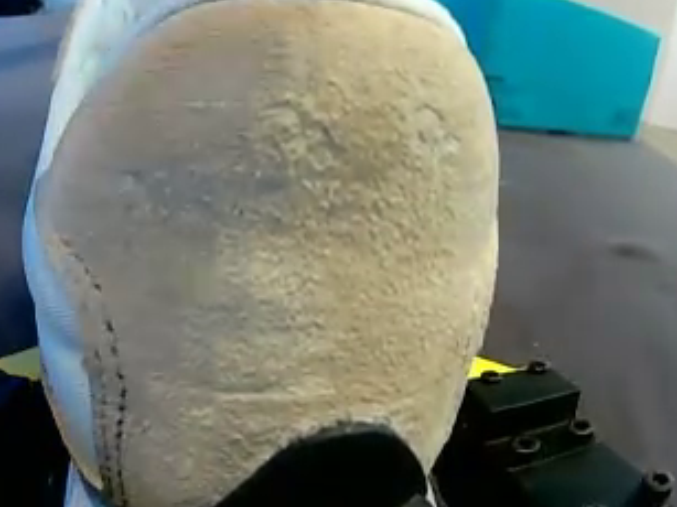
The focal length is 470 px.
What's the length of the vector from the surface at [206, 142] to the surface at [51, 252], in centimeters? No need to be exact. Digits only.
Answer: 3
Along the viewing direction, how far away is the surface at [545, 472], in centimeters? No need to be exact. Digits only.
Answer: 7
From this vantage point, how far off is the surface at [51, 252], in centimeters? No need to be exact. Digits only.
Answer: 6
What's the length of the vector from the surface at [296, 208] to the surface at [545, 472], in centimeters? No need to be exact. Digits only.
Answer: 6
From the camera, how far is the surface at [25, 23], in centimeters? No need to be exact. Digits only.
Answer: 58
